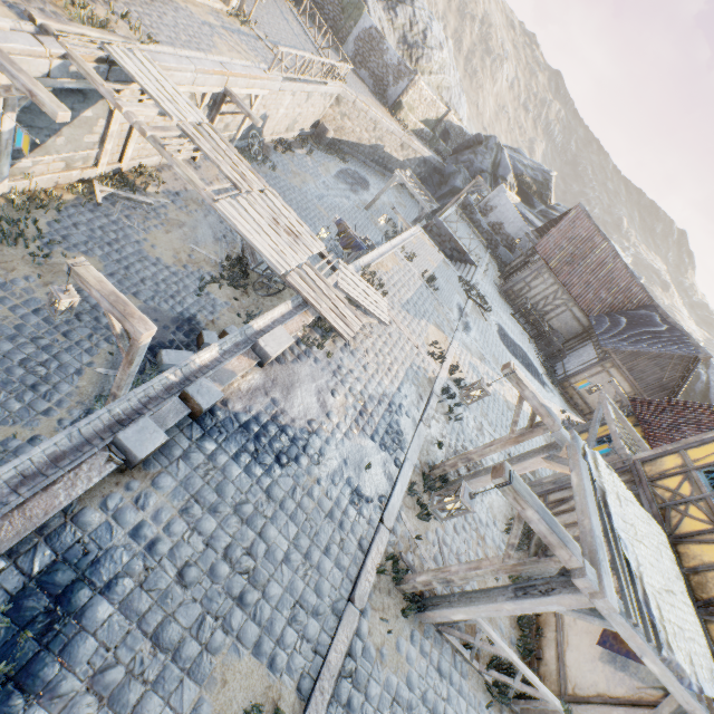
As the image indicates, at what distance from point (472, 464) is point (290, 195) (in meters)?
14.9

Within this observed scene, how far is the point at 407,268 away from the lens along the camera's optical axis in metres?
13.9

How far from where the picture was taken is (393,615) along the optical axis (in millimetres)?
5664

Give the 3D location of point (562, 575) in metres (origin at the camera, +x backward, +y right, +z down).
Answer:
(-4.76, 2.75, 2.91)

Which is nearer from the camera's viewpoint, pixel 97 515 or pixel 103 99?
pixel 97 515

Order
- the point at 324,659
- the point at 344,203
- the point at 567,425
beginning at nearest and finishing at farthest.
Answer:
the point at 324,659, the point at 567,425, the point at 344,203

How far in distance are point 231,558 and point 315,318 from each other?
16.1 ft

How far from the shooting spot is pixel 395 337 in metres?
10.4

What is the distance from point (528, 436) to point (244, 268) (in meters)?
10.1

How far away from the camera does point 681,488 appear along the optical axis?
7766 millimetres

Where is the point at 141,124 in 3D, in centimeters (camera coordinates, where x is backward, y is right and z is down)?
(-743, -449, -484)

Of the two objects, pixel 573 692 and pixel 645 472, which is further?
pixel 645 472

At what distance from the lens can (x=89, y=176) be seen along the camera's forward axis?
10062 millimetres

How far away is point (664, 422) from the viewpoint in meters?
13.5

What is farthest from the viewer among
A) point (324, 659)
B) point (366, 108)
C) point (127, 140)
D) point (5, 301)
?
point (366, 108)

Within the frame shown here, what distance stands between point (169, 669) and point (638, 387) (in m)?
22.0

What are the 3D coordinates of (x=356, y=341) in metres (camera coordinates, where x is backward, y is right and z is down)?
(-8.91, -0.01, -0.38)

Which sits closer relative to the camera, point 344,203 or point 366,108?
point 344,203

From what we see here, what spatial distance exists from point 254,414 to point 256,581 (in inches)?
92.7

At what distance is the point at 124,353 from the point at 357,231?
17.2 metres

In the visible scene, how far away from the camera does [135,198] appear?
419 inches

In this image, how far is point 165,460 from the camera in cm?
461

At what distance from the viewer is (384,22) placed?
98.6 feet
